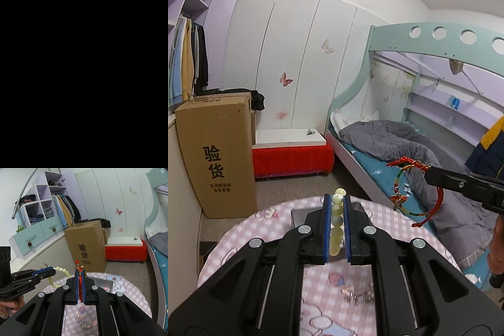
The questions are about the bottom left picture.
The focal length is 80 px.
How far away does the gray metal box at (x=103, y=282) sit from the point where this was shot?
Around 30 cm.

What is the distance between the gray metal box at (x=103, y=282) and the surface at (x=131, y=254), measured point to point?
Estimated: 114 cm.

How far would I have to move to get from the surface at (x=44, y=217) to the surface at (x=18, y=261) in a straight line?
Best guess: 66 cm.

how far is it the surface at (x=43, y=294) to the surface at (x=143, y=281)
Looks like 132 cm.

